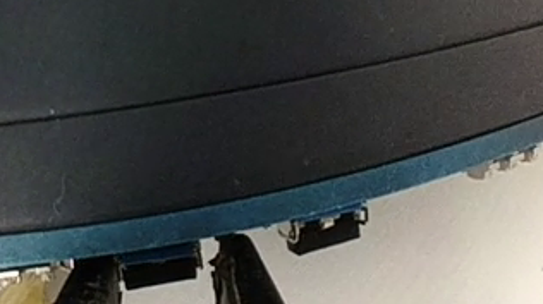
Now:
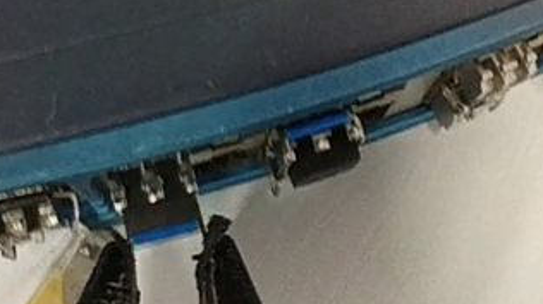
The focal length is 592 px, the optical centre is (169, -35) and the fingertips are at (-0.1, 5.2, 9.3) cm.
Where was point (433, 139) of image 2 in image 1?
[422, 198]
